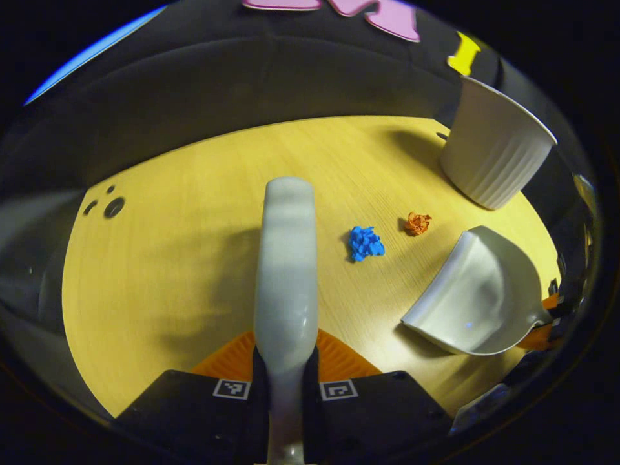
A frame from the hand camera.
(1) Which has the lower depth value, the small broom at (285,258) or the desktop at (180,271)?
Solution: the small broom
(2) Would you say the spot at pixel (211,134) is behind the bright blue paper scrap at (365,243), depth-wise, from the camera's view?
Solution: yes
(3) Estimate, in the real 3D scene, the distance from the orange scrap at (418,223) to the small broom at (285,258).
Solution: 0.209 m
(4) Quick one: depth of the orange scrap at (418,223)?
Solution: 0.250 m
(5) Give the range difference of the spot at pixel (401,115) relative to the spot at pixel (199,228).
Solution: 0.237 m
